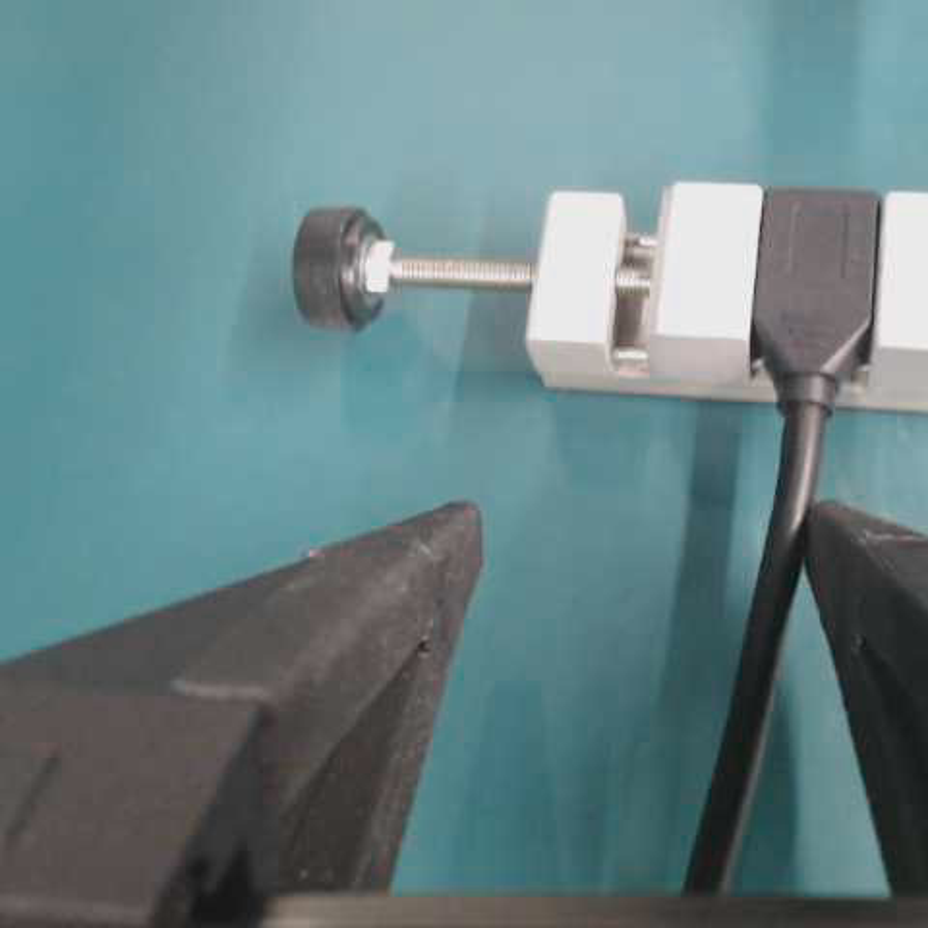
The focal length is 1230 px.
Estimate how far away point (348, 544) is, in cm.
14.1
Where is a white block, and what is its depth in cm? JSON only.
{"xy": [710, 221], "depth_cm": 17.2}
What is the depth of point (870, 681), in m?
0.137
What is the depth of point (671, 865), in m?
0.162
